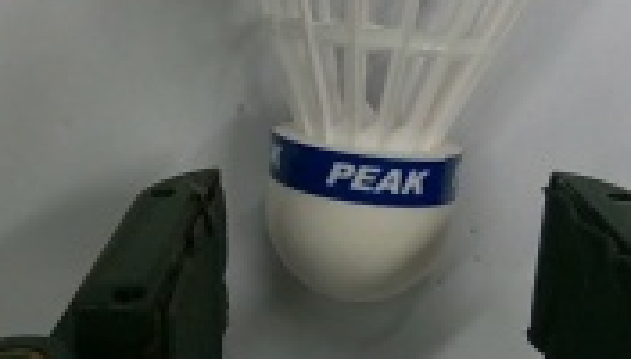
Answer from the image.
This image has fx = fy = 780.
How far do you reckon the surface at x=535, y=59 is from the shuttlecock at x=367, y=48? Tell me briefly.
Approximately 0.041 m.

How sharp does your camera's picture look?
Slightly soft and blurry

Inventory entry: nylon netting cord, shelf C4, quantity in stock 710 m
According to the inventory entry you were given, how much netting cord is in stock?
710 m

Tell me how far into the scene the shuttlecock at x=367, y=48 sits, measured from the camera. Tell me briefly.
Roughly 0.092 m from the viewpoint.

Find the depth of the surface at x=252, y=23. Tell me briefly.
Its depth is about 0.119 m.

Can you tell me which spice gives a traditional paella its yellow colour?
Saffron

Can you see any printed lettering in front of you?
Yes, there is white lettering on a blue band.

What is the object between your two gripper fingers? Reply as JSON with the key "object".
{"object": "shuttlecock"}

